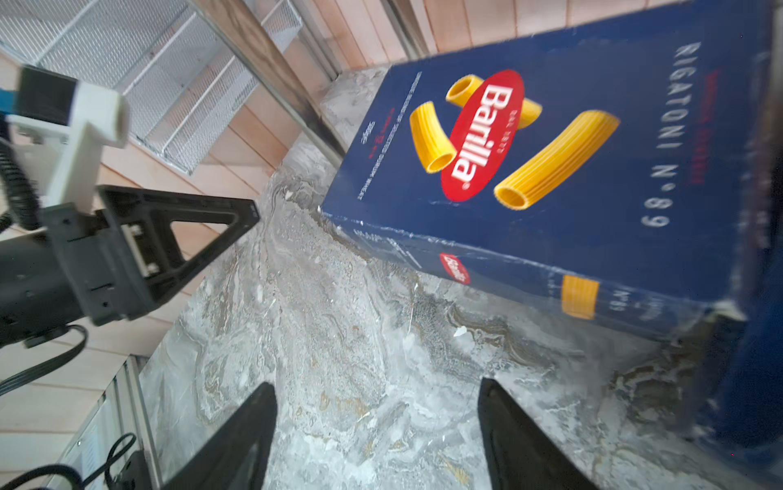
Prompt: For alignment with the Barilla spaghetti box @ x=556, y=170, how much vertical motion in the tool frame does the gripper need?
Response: up 0.057m

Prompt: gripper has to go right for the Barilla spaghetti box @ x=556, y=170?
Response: yep

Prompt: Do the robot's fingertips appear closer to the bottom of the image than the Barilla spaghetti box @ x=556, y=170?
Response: yep

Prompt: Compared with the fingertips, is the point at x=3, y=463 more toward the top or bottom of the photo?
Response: bottom

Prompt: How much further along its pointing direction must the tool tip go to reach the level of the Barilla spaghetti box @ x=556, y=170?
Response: 0.066m

